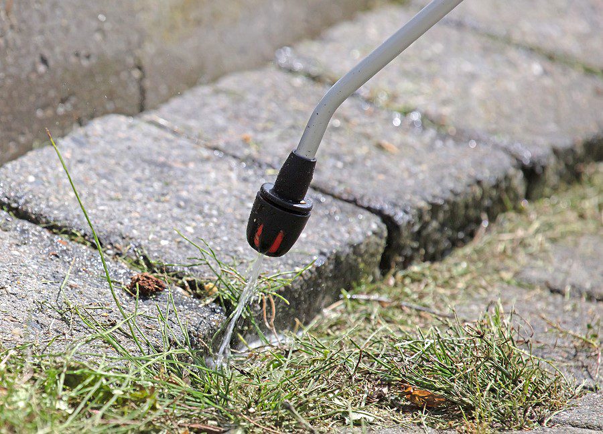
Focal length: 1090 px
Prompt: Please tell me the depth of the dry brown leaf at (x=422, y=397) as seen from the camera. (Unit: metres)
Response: 0.531 metres

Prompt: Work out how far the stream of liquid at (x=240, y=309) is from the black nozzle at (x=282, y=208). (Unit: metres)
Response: 0.073 metres

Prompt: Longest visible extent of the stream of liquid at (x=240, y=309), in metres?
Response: 0.060 metres

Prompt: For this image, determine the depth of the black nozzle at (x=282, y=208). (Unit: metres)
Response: 0.502 metres

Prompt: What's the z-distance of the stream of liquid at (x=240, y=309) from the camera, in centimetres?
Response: 55.0 centimetres

